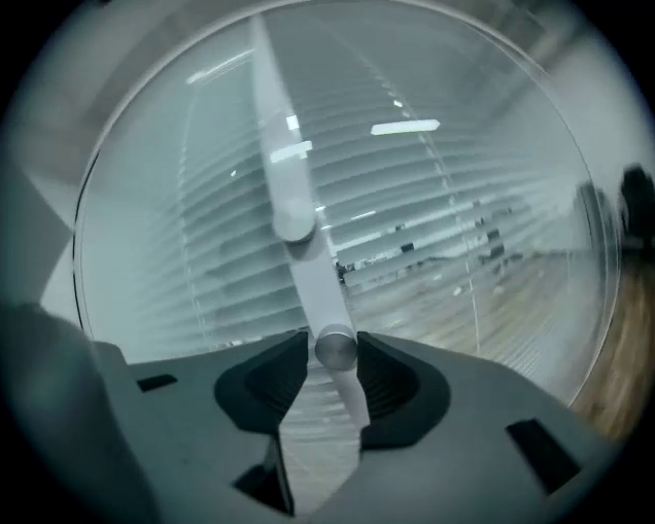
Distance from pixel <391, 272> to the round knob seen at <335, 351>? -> 9.6 cm
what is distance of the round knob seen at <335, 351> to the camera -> 10.3 cm
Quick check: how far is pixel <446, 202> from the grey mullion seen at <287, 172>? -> 17.7 cm
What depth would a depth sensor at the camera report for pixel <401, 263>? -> 15.4 cm
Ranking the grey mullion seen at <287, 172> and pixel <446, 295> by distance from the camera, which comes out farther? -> pixel <446, 295>
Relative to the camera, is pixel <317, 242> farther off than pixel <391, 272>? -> no
